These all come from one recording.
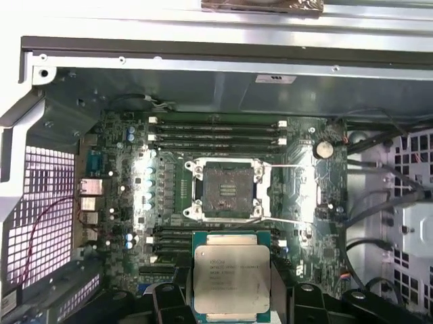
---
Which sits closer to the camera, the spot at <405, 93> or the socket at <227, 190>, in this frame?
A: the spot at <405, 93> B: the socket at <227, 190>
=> A
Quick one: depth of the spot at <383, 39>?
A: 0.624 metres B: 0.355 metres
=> B
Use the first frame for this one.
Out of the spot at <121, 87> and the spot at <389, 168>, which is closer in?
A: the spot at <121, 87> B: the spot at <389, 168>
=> A
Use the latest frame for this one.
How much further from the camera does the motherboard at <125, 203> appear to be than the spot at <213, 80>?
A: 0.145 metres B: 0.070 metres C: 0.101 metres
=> C
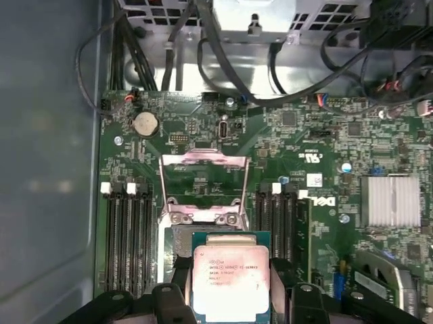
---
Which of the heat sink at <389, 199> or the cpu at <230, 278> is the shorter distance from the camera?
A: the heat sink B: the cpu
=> B
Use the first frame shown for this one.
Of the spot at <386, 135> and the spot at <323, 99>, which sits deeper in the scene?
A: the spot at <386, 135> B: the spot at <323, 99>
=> A
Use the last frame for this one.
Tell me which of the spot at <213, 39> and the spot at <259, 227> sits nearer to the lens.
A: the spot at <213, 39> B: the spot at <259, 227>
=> A
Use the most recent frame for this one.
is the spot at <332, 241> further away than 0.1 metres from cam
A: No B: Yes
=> B
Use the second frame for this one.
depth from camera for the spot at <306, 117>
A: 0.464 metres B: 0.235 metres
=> B
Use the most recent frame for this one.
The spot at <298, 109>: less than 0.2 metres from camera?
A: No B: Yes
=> A
